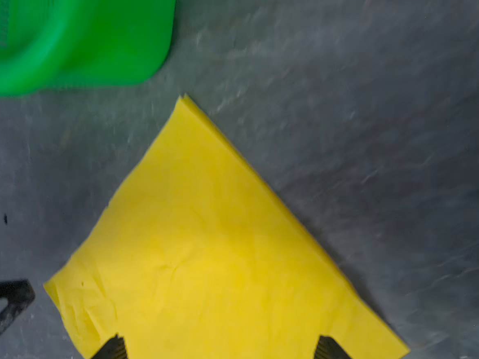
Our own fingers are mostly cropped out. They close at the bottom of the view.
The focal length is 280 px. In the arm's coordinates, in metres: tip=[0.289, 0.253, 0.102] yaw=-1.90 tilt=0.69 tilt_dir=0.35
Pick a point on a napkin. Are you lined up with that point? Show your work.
Napkin: at (214, 283)
Going straight down, the gripper lands at: (279, 291)
Gap right in the picture ≈ -0.045 m
Gap up in the picture ≈ 0.001 m
Picture right, in the arm's axes = (cos(yaw), sin(yaw)) = (cos(-1.90), sin(-1.90)) = (-0.323, -0.946)
Picture up, in the arm's axes = (-sin(yaw), cos(yaw)) = (0.946, -0.323)
Move = gap right × picture right + gap up × picture up = -0.045 × (-0.323, -0.946) + 0.001 × (0.946, -0.323) = (0.015, 0.042) m
New position = tip + move = (0.289, 0.253) + (0.015, 0.042) = (0.304, 0.295) m
Distance to move = √(0.015² + 0.042²) = 0.045 m
Lined up (within 0.02 m)? 0.045 ≥ 0.02, so no
